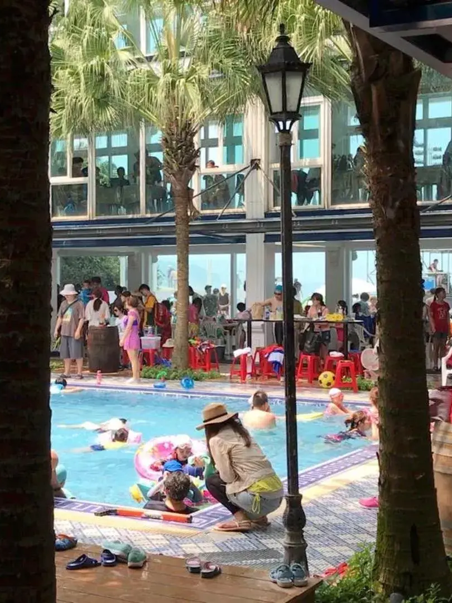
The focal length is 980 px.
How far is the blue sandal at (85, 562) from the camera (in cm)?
489.5
